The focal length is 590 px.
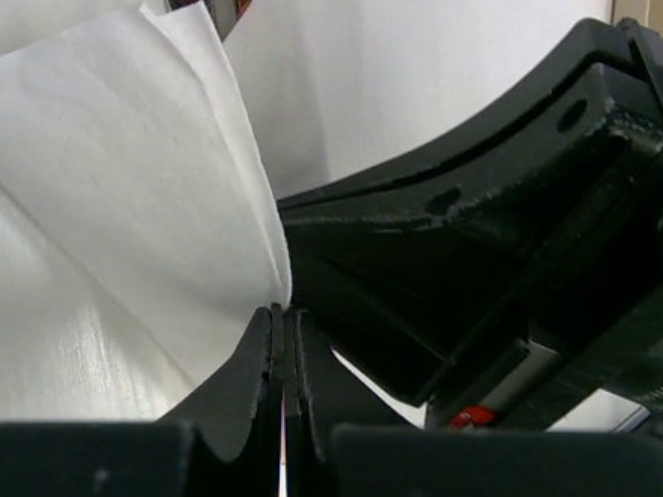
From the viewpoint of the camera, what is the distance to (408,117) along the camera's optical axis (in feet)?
0.83

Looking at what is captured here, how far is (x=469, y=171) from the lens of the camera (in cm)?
13.8

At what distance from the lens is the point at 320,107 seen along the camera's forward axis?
21.9cm

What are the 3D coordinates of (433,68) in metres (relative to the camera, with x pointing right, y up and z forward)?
(0.044, 0.078, 0.261)

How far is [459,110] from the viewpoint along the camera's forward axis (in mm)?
276

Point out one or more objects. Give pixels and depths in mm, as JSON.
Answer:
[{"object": "paper napkin", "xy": [115, 149], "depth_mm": 141}]

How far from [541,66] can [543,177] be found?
0.04 metres

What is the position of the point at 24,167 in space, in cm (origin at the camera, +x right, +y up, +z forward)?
(-7.7, 2.0, 14.3)

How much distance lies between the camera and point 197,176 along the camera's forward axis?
0.471ft

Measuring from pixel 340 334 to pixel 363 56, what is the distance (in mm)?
116

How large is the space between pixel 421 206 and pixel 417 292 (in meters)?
0.03

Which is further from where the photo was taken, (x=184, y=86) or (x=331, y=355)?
(x=184, y=86)

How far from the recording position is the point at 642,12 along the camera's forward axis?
1.208 ft

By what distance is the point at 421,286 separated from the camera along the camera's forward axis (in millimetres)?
153

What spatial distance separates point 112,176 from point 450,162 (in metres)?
0.08

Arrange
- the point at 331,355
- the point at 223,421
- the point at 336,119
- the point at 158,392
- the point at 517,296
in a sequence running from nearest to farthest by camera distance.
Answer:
1. the point at 223,421
2. the point at 331,355
3. the point at 517,296
4. the point at 158,392
5. the point at 336,119

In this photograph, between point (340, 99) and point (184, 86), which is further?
point (340, 99)

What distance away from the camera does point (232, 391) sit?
0.299ft
